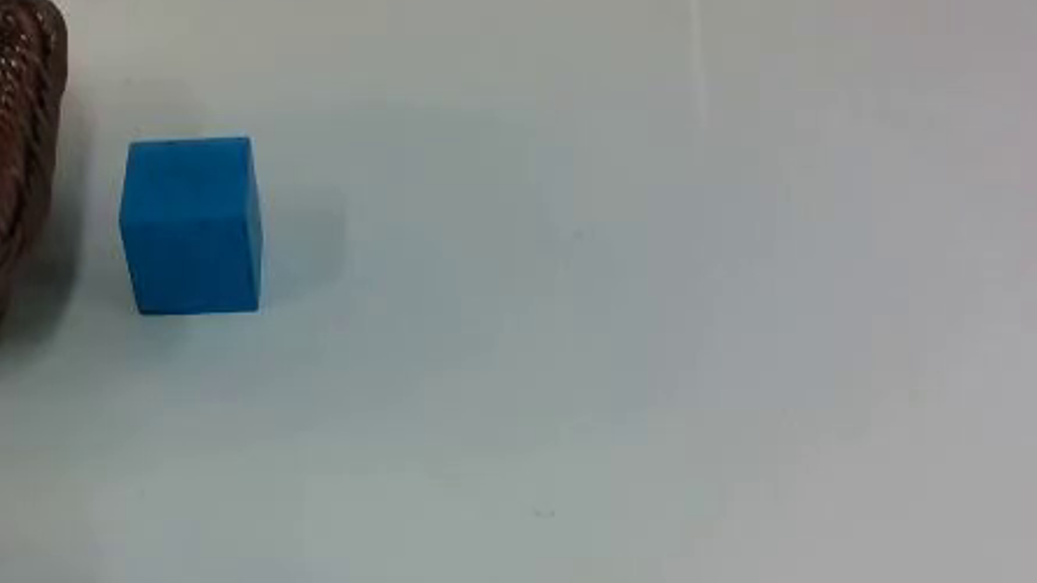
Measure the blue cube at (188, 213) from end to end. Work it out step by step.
Real size ≈ 6.7 cm
Edges: (185, 140), (194, 312)
Size in the image = √((194 - 185)² + (312 - 140)²) = 172 px
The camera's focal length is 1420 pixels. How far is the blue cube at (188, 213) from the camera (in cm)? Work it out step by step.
Distance = focal length · real size / size in the image = 1420 · 6.7 / 172 = 55.3 cm
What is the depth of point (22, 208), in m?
0.514
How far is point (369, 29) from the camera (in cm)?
69.7
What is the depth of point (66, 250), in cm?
60.3
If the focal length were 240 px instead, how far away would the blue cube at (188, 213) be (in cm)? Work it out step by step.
Distance = focal length · real size / size in the image = 240 · 6.7 / 172 = 9.3 cm
